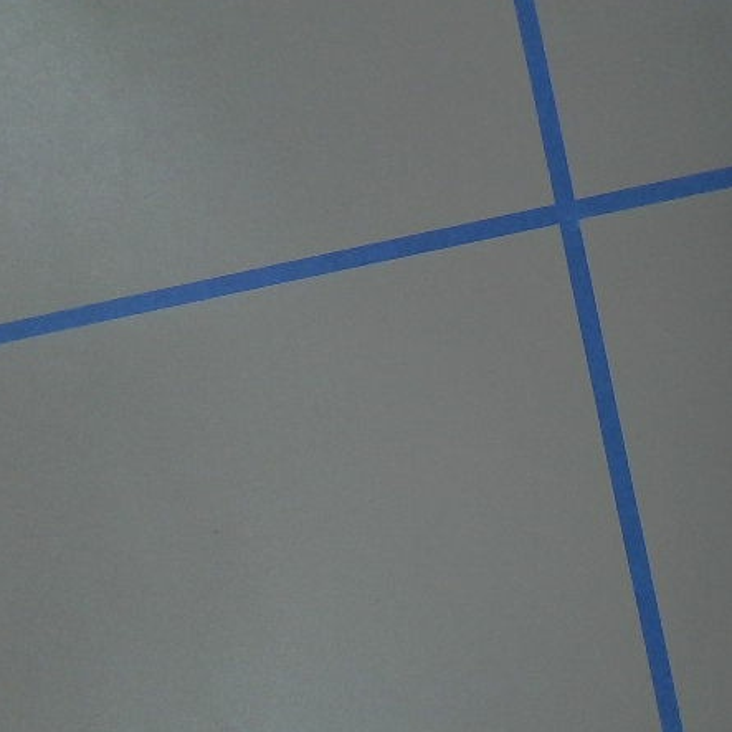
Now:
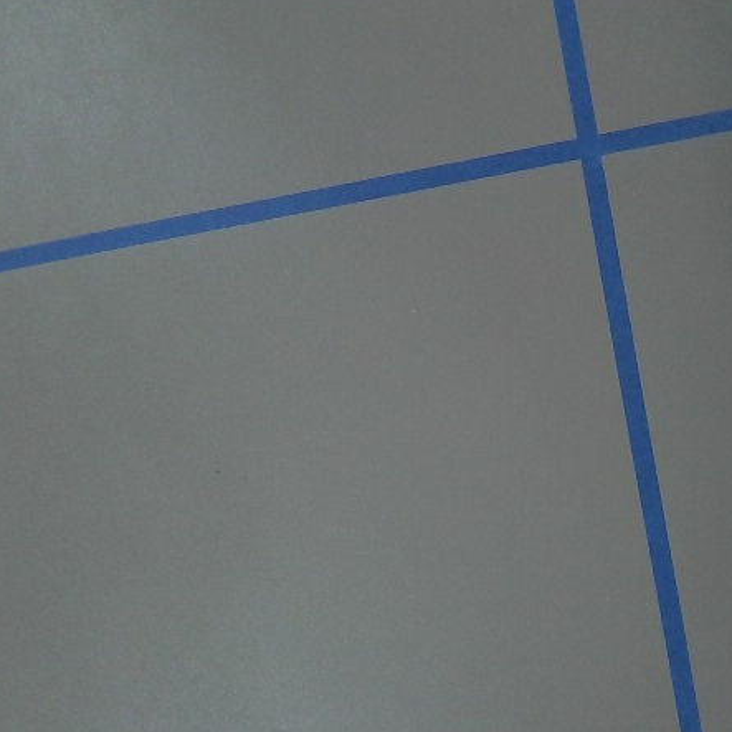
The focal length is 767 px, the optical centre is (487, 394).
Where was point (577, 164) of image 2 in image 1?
[555, 228]
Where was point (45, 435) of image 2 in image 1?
[48, 500]
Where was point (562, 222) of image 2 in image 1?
[544, 283]
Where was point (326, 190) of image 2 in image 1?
[316, 258]
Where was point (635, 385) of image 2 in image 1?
[618, 439]
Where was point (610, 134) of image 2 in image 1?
[587, 199]
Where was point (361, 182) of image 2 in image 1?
[349, 250]
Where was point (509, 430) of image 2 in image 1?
[498, 485]
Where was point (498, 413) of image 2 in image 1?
[487, 469]
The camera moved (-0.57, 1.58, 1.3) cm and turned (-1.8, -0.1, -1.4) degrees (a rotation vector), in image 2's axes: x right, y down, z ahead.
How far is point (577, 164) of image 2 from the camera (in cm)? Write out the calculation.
Match in image 1: (555, 228)
Lens distortion: small
With the camera's turn undone = (555, 228) rotated by (1.8, 0.1, 1.4) degrees = (561, 204)
Shift in y = 204 - 164 = 40 px
Pixels from centre = 204 - 394 = -190 px
Depth = (focal length · move down - pixels from centre · move ahead) / shift = (767 · 1.58 - (-190) · 1.3) / 40 = (1211.86 - (-247)) / 40 = 1458.86 / 40 = 36.5 cm
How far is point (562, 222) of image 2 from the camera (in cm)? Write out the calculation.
Match in image 1: (544, 283)
Lens distortion: small
With the camera's turn undone = (544, 283) rotated by (1.8, 0.1, 1.4) degrees = (549, 260)
Shift in y = 260 - 222 = 38 px
Pixels from centre = 260 - 394 = -134 px
Depth = (focal length · move down - pixels from centre · move ahead) / shift = (767 · 1.58 - (-134) · 1.3) / 38 = (1211.86 - (-174.2)) / 38 = 1386.06 / 38 = 36.5 cm
